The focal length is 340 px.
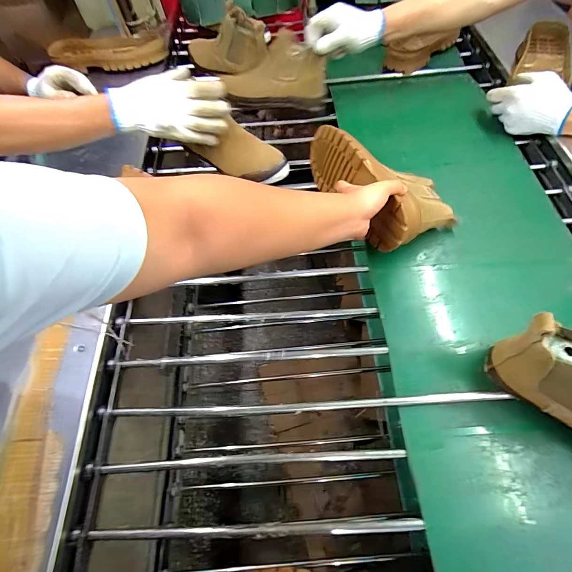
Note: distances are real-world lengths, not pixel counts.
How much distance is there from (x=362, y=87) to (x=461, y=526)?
35.04 inches

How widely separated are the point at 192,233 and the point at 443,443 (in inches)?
15.92

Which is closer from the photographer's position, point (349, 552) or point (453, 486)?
point (453, 486)

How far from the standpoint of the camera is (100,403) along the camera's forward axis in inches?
19.20

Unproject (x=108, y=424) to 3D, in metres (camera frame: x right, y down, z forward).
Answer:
(-0.253, 0.197, 0.481)

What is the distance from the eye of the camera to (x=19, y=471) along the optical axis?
16.49 inches

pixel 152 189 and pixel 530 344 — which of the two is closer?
pixel 152 189

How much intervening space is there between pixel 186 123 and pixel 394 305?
1.527ft

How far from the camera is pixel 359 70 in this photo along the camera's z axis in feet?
2.724

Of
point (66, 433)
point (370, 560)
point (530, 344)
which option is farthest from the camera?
point (370, 560)

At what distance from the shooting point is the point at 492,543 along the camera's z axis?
378 mm

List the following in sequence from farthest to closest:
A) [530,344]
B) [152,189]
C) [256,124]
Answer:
[256,124] > [530,344] > [152,189]

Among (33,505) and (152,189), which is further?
(33,505)

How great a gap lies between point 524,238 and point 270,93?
0.586 m

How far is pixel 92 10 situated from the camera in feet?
2.868

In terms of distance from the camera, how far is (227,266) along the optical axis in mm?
367

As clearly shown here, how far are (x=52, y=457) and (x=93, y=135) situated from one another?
491 mm

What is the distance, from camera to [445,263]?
56.1 centimetres

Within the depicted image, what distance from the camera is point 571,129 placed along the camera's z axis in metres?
0.640

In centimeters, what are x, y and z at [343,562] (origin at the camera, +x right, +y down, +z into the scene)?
(10.6, 51.1, 62.5)

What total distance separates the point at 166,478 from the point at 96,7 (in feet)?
3.770

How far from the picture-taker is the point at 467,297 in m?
0.529

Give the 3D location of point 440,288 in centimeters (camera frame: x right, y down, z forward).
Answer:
(24.6, 0.3, 53.9)
